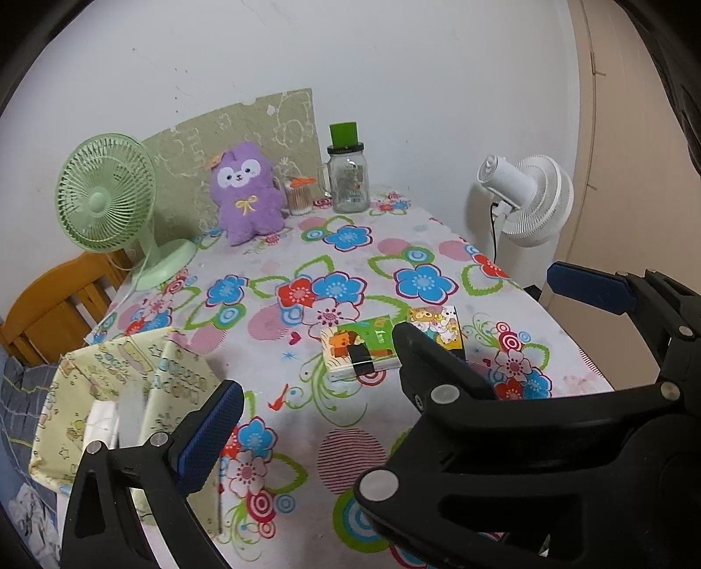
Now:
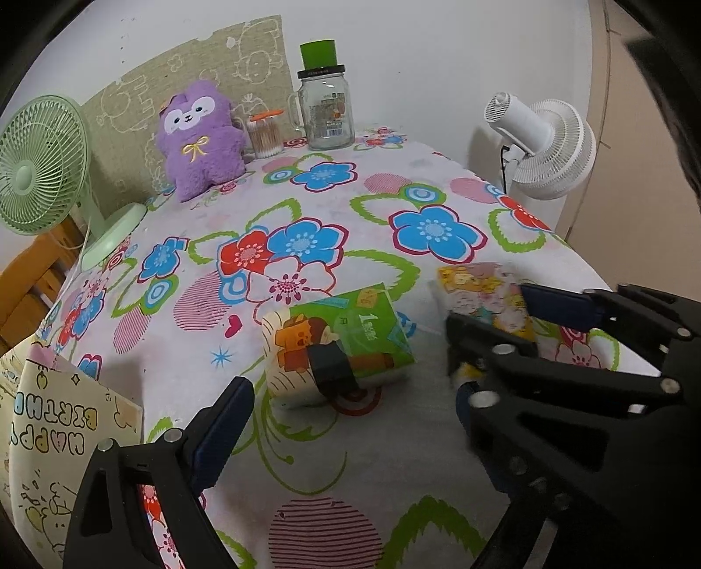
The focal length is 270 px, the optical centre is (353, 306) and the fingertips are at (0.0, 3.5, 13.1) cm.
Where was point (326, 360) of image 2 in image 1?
[357, 352]
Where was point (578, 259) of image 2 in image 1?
[527, 298]
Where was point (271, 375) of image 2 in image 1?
[327, 359]
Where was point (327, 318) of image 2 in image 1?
[358, 332]
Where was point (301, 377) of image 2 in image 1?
[345, 360]
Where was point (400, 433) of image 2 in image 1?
[396, 394]
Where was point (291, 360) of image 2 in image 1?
[338, 352]
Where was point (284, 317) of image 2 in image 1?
[333, 331]
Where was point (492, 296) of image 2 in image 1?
[438, 324]
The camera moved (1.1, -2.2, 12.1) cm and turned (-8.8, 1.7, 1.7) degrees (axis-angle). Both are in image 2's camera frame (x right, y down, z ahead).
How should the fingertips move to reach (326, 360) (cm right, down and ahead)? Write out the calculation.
Match in image 1: (357, 352)
Lens distortion: small
With the camera's turn undone = (357, 352) rotated by (8.8, -1.7, -1.7) degrees = (350, 310)
Parallax in y = 310 - 360 = -50 px
Pixels from centre = 310 - 306 = 4 px
Depth = (focal length * move down - pixels from centre * move ahead) / parallax = (270 * (-2.2) - 4 * 12.1) / (-50) = (-594 - 48.4) / (-50) = -642.4 / (-50) = 12.8 cm
Right of the camera = (x - centre x) * depth / focal length = (326 - 353) * 12.8 / 270 = -1.3 cm
Down from the camera = (y - centre y) * depth / focal length = (360 - 306) * 12.8 / 270 = 2.6 cm
From the fingertips = (right, down, depth) - fingertips = (-1.3, 2.6, 12.8) - (0.0, 3.5, 13.1) = (-1.3, -0.9, -0.3) cm
Would closing now pinch that exact spot? yes
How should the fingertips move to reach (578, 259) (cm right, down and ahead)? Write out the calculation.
Match in image 1: (527, 298)
Lens distortion: too large to triangulate
Estimated depth: about 18.1 cm
Right of the camera: about 20.7 cm
Down from the camera: about -4.3 cm
From the fingertips = (right, down, depth) - fingertips = (20.7, -4.3, 18.1) - (0.0, 3.5, 13.1) = (20.7, -7.8, 5.0) cm
Would closing now pinch that exact spot? no
